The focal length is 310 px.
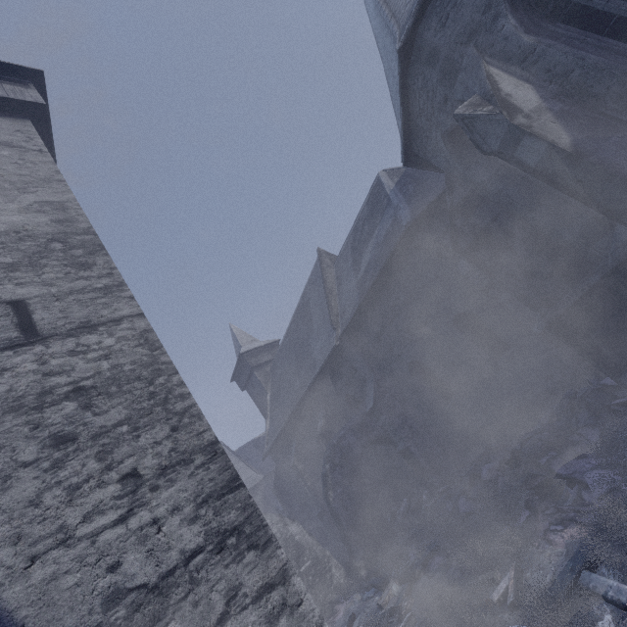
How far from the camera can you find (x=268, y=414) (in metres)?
25.1

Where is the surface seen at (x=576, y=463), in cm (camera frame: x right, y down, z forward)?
(465, 266, 555)

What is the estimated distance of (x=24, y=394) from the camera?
3.64 meters

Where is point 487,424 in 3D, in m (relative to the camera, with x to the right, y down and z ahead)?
(6.23, 3.98, 11.23)

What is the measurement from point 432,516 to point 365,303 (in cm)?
795

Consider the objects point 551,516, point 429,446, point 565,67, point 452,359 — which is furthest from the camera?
point 429,446

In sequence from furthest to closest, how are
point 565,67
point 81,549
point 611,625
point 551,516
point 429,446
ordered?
1. point 429,446
2. point 551,516
3. point 565,67
4. point 611,625
5. point 81,549

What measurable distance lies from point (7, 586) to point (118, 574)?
2.67 feet

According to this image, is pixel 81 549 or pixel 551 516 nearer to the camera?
pixel 81 549

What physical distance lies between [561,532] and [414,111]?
8.27 m

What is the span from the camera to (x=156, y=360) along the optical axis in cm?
452

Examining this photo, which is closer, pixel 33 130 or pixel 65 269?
pixel 65 269

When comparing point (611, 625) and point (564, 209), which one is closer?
point (611, 625)

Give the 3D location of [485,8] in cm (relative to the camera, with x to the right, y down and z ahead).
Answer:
(273, -484, 497)

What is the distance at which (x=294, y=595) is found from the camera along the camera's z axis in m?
3.25

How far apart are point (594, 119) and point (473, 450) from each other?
34.7ft

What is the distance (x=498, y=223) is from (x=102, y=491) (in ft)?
27.5

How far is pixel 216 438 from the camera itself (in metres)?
4.06

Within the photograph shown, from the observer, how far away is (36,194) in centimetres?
602

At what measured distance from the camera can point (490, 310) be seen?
33.4 ft

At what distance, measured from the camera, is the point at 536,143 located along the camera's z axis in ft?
14.0

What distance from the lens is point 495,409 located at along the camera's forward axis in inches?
429

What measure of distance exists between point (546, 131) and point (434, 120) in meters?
2.94
